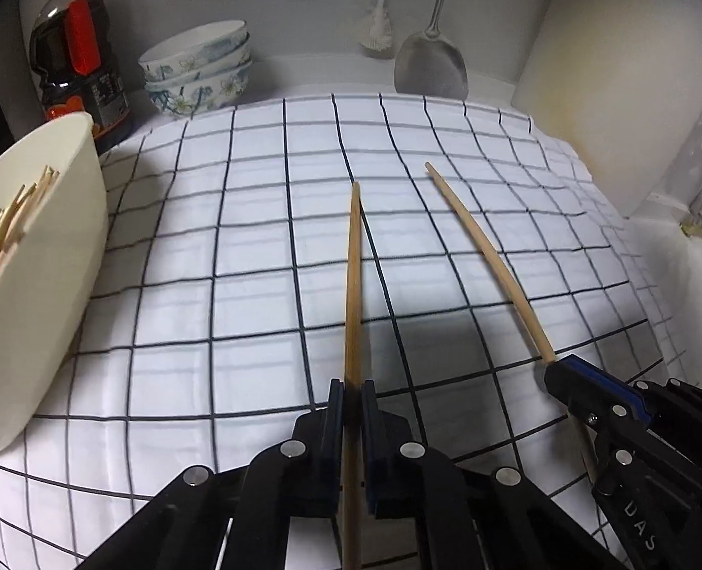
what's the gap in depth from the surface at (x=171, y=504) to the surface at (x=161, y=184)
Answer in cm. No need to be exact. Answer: 16 cm
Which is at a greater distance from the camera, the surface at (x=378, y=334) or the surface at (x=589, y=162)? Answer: the surface at (x=589, y=162)
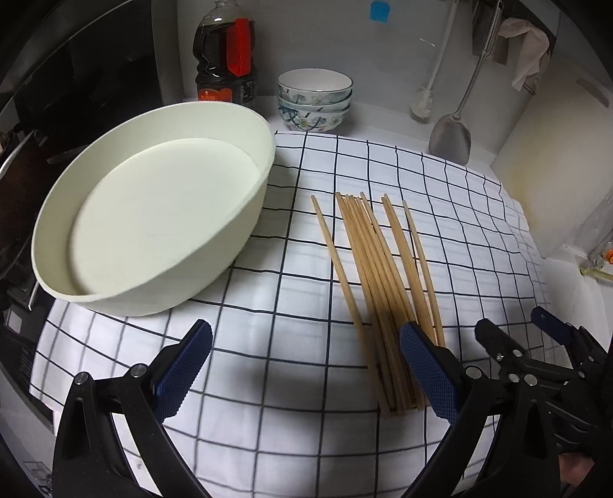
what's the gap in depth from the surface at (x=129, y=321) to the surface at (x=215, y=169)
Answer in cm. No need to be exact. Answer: 8 cm
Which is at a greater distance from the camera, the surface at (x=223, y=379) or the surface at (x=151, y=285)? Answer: the surface at (x=223, y=379)
